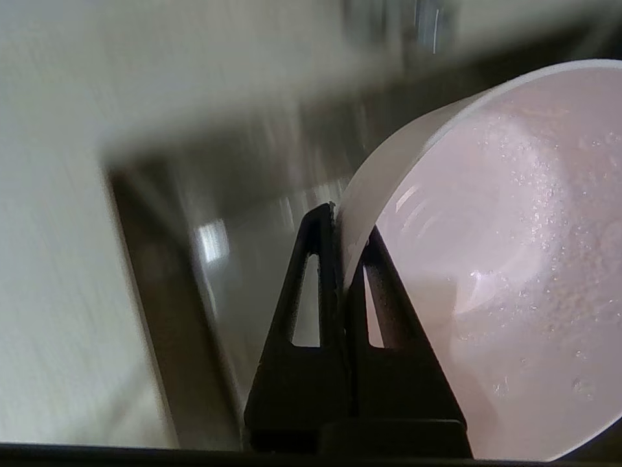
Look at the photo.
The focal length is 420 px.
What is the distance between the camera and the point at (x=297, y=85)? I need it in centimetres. About 35.2 centimetres from the camera.
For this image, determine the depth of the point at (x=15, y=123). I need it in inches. Approximately 12.3 inches.
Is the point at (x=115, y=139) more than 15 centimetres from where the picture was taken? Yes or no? Yes
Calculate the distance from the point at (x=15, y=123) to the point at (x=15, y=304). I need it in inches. I get 5.5 inches.
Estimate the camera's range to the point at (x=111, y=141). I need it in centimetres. Roughly 31.7 centimetres.
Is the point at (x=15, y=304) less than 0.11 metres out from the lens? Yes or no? No
